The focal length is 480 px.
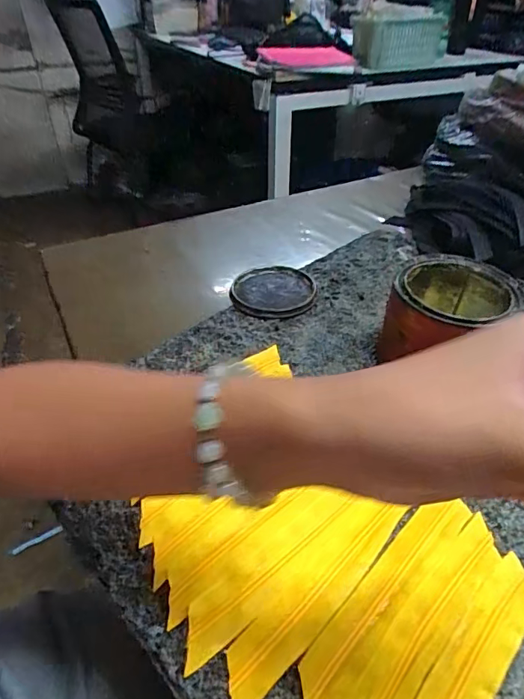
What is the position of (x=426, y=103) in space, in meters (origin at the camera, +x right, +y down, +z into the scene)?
(0.594, -0.889, 1.732)

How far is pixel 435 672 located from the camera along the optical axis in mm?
253

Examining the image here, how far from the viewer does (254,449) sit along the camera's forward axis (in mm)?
179

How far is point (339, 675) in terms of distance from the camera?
252 mm

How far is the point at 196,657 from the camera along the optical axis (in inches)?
10.37

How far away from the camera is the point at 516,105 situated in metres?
0.685

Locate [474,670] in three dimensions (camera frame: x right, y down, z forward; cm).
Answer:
(11.4, 17.1, 25.6)

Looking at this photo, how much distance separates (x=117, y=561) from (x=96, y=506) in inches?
1.81

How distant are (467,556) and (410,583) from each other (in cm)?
4.3

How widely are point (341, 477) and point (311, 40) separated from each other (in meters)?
2.034

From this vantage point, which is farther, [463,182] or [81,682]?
[463,182]

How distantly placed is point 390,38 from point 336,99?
216 millimetres

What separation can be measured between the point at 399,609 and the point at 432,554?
0.044 meters

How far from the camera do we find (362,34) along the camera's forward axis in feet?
4.469

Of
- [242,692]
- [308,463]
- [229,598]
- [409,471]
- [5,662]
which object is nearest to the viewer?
[409,471]

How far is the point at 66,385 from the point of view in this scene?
0.246m

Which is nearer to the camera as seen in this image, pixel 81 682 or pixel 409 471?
pixel 409 471

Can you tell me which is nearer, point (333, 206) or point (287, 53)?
point (333, 206)

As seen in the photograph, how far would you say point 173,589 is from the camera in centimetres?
28.9

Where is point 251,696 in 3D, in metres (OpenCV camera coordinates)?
(-0.006, 0.180, 0.248)

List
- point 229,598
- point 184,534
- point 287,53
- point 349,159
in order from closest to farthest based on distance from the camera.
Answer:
point 229,598 < point 184,534 < point 287,53 < point 349,159

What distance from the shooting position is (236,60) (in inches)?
67.84

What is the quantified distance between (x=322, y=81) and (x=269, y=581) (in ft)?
4.806
